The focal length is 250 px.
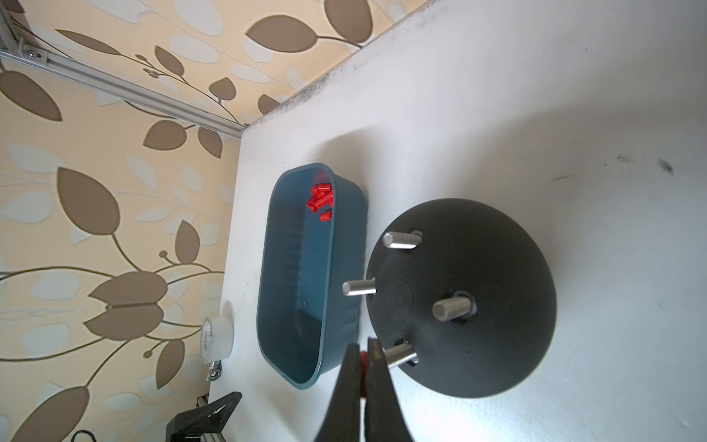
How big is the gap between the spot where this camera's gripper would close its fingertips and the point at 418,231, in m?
0.07

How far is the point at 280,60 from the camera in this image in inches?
17.80

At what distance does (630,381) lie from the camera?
0.15m

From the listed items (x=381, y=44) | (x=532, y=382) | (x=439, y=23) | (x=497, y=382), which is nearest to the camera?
(x=497, y=382)

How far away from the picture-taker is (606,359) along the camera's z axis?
0.525 feet

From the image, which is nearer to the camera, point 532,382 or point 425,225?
point 425,225

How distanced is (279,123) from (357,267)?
387 mm

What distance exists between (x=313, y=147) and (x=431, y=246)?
0.35 metres

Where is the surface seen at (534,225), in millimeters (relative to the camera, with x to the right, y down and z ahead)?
(138, 7, 196)

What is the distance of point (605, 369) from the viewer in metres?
0.16

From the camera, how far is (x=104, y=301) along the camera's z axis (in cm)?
57.2

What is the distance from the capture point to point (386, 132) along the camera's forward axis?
12.56 inches

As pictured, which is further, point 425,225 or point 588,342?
point 588,342

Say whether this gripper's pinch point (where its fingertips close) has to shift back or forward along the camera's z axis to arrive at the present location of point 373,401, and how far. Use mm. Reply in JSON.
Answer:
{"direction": "back", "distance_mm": 26}

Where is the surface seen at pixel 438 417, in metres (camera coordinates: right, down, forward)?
(0.074, 0.176, 0.231)

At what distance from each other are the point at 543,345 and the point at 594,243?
91mm

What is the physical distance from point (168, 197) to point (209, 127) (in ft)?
0.71

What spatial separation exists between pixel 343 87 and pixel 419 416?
415mm

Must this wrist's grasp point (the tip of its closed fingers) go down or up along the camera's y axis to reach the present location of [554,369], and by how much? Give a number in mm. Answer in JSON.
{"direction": "down", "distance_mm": 52}

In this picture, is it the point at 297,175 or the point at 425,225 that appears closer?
the point at 425,225

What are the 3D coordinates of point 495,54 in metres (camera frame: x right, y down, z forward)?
(0.128, -0.142, 0.233)

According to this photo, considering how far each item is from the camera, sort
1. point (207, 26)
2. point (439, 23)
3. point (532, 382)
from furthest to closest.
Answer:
point (207, 26), point (439, 23), point (532, 382)

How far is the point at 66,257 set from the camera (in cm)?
53.4

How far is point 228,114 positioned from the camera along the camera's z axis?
68.7 cm

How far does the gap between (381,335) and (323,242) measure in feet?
0.80

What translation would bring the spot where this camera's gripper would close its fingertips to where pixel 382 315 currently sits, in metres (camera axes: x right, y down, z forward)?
(0.013, 0.004, 0.051)

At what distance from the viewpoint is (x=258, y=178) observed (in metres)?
0.59
